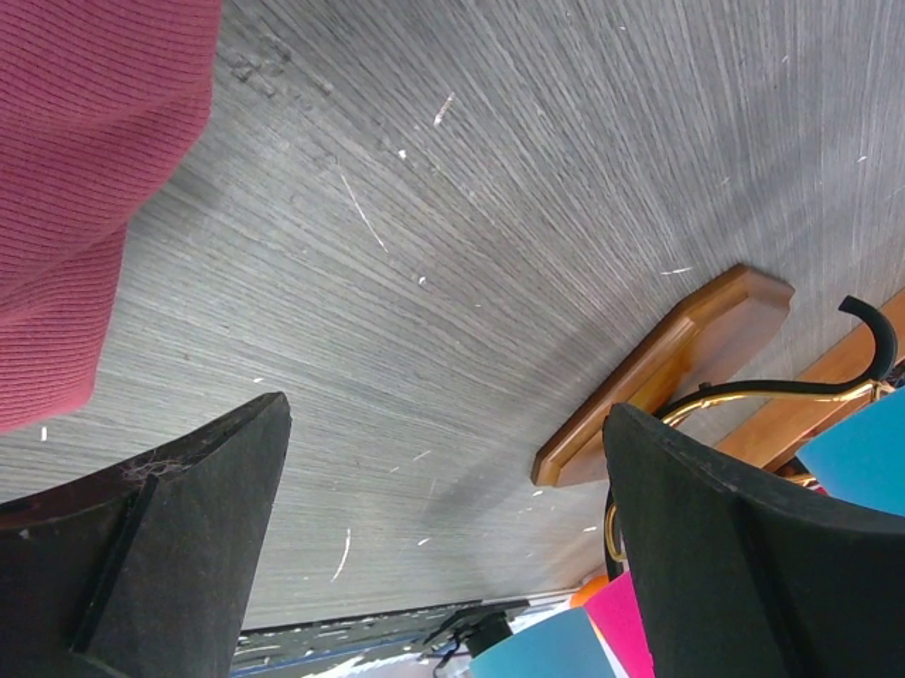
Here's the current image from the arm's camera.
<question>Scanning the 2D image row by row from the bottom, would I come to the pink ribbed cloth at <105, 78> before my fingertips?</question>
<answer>no</answer>
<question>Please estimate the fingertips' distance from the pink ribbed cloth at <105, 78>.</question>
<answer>10.1cm</answer>
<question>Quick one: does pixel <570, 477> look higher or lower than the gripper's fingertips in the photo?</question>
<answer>lower</answer>
